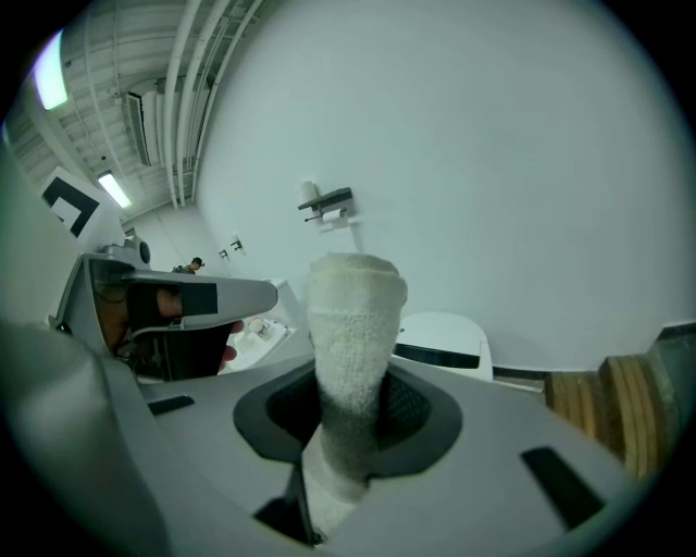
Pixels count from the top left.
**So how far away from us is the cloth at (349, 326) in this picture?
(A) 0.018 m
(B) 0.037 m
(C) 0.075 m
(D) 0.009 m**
(C)

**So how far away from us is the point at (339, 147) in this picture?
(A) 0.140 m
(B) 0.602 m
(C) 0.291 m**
(B)

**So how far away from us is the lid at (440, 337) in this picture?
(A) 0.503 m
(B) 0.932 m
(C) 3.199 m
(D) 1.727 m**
(A)

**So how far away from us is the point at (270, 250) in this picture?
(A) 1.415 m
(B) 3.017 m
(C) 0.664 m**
(A)

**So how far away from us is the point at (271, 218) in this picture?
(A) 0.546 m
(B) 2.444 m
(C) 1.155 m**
(C)

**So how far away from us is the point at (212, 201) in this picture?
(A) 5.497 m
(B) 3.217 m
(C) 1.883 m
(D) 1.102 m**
(C)

